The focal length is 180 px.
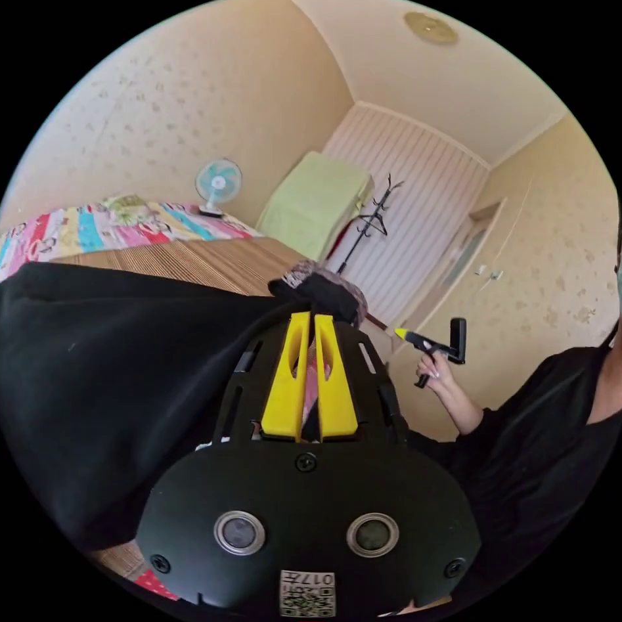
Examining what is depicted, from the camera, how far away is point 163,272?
17.81 inches

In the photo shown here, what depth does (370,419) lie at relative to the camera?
6.2 cm

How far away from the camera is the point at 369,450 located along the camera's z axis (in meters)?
0.046

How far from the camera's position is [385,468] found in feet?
0.133

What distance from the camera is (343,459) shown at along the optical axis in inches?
1.75

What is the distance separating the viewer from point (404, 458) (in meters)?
0.043

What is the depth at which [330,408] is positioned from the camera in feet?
0.221

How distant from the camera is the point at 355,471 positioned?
41mm

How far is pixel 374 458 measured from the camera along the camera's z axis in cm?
4.4
